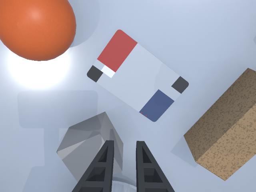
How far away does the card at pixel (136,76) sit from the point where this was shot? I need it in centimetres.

20.1 cm.

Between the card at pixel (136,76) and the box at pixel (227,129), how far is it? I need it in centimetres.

9.1 cm.

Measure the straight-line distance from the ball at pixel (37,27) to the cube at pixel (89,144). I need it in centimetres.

9.9 cm.

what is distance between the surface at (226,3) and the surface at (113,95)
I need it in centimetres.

12.9 cm.

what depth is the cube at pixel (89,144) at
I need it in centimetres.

17.9 cm.

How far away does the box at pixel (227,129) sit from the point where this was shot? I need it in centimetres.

17.4 cm.

